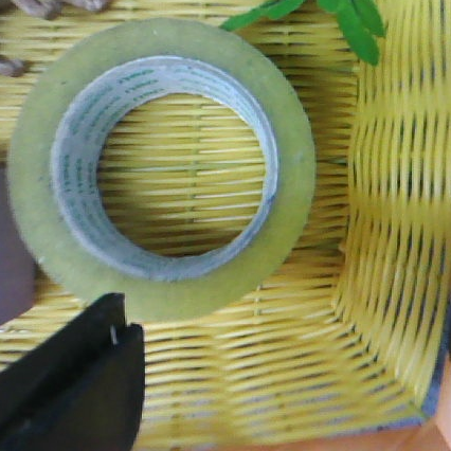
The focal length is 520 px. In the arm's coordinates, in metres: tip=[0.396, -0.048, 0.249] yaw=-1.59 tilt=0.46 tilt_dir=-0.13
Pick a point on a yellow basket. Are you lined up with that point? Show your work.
Yellow basket: pixel (326, 350)
Spot straight below the gripper: (280, 280)
Gap right in the image ≈ 0.020 m
Gap up in the image ≈ -0.030 m
Image right, in the arm's axes = (cos(yaw), sin(yaw)) = (cos(-1.59), sin(-1.59)) = (-0.019, -1.000)
Image up, in the arm's axes = (-sin(yaw), cos(yaw)) = (1.000, -0.019)
Move = gap right × image right + gap up × image up = 0.020 × (-0.019, -1.000) + (-0.030) × (1.000, -0.019) = (-0.030, -0.019) m
New position = tip + move = (0.396, -0.048) + (-0.030, -0.019) = (0.366, -0.067) m
Length of the move = √((-0.030)² + (-0.019)²) = 0.036 m
Lined up (within 0.02 m)? 0.036 ≥ 0.02, so no
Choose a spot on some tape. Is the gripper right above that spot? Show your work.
Tape: pixel (139, 61)
Spot straight below the gripper: (280, 280)
Gap right in the image ≈ -0.052 m
Gap up in the image ≈ 0.086 m
Image right, in the arm's axes = (cos(yaw), sin(yaw)) = (cos(-1.59), sin(-1.59)) = (-0.019, -1.000)
Image up, in the arm's axes = (-sin(yaw), cos(yaw)) = (1.000, -0.019)
Move = gap right × image right + gap up × image up = -0.052 × (-0.019, -1.000) + 0.086 × (1.000, -0.019) = (0.087, 0.050) m
New position = tip + move = (0.396, -0.048) + (0.087, 0.050) = (0.483, 0.002) m
Length of the move = √(0.087² + 0.050²) = 0.100 m
Lined up (within 0.02 m)? 0.100 ≥ 0.02, so no
